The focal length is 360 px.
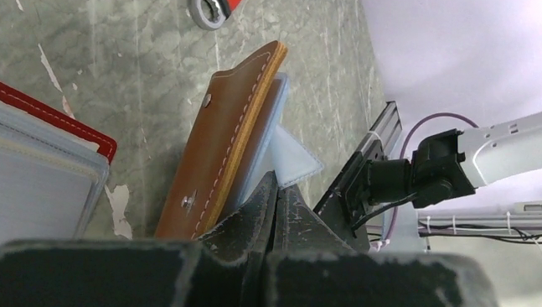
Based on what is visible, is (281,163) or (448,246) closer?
(281,163)

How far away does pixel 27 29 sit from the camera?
0.181m

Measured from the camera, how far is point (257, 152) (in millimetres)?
136

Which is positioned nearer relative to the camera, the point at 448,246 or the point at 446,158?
the point at 446,158

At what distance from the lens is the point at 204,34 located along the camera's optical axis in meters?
0.286

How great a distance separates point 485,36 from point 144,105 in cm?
64.9

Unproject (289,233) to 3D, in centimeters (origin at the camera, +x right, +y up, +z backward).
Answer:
(0.4, -1.9, -8.5)

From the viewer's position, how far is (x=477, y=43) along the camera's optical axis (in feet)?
2.109

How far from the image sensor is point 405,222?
0.716 meters

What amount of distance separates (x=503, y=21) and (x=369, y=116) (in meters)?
0.301

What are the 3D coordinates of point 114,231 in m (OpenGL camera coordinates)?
(-0.087, -0.043, -0.209)

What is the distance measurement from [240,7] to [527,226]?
0.726 meters

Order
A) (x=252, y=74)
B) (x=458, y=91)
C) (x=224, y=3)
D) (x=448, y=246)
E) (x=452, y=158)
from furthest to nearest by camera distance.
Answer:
1. (x=448, y=246)
2. (x=458, y=91)
3. (x=452, y=158)
4. (x=224, y=3)
5. (x=252, y=74)

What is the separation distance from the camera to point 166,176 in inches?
9.53

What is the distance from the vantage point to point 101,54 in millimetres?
212

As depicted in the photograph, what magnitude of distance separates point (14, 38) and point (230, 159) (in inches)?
5.02

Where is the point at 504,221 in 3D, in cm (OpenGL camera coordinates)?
(49.0, -14.2, -72.7)

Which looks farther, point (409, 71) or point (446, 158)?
point (409, 71)

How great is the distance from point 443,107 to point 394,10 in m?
0.224

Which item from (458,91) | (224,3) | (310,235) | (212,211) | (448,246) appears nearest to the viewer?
(310,235)

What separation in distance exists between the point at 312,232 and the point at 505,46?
0.715 metres

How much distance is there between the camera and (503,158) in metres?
0.404

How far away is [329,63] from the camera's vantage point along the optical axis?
49.0 centimetres
